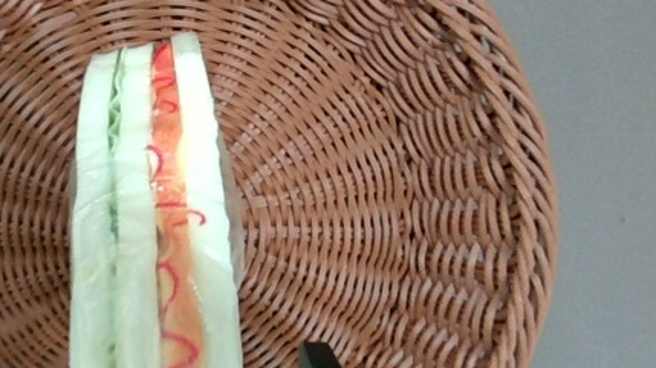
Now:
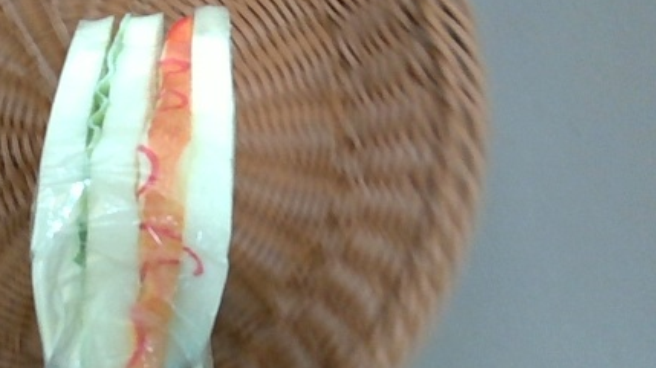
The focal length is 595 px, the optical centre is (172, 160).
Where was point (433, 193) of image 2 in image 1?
[500, 294]
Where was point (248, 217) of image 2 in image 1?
[311, 303]
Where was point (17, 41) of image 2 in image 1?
hidden
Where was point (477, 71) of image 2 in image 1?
[545, 183]
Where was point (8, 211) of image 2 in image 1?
hidden
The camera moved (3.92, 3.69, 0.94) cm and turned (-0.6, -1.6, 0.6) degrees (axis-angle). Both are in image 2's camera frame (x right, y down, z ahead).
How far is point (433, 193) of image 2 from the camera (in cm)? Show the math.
In image 1: (500, 294)
Lens distortion: small
Corrected for the turn = (500, 294) rotated by (0.6, 1.6, -0.6) degrees = (523, 286)
Parallax in y = 286 − 193 = 93 px
Pixels from centre = 286 − 160 = 126 px
Depth = (focal length × move down − pixels from centre × move ahead) ÷ parallax = (595 × 3.69 − 126 × 0.94) ÷ 93 = (2195.55 − 118.44) ÷ 93 = 2077.11 ÷ 93 = 22.3 cm
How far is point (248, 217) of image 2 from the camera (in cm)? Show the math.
In image 1: (311, 303)
Lens distortion: small
Corrected for the turn = (311, 303) rotated by (0.6, 1.6, -0.6) degrees = (330, 296)
Parallax in x = 330 − 248 = 82 px
Pixels from centre = 330 − 172 = 158 px
Depth = (focal length × move right − pixels from centre × move ahead) ÷ parallax = (595 × 3.92 − 158 × 0.94) ÷ 82 = (2332.4 − 148.52) ÷ 82 = 2183.88 ÷ 82 = 26.6 cm
